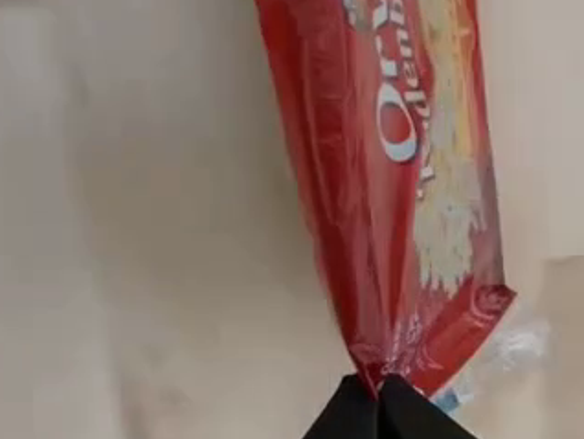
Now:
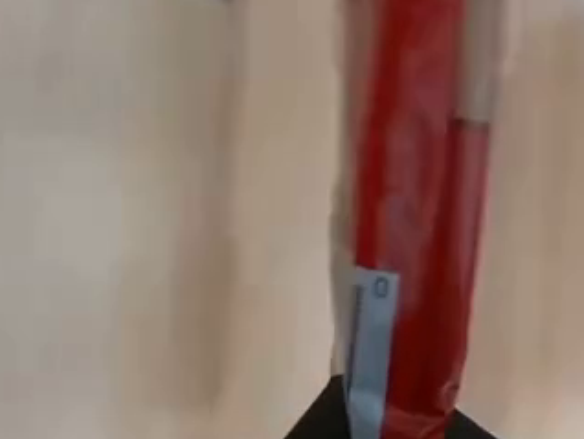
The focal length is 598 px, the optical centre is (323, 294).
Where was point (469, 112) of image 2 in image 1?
moved
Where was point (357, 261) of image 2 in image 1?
moved
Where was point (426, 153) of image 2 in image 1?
moved
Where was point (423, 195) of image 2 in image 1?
moved
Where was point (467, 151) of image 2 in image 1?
moved
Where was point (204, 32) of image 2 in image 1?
out of view
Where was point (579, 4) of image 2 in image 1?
out of view
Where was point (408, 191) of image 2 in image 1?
moved
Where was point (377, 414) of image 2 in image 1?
moved
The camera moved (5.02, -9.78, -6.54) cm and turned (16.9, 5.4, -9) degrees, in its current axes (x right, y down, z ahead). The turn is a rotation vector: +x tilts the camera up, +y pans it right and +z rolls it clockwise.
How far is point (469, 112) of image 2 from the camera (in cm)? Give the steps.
Match in image 1: it moved, so can't triangulate
Depth by eye ≈ 6.7 cm
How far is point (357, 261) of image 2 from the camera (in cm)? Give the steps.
Match in image 1: it moved, so can't triangulate
Depth by eye ≈ 7.2 cm
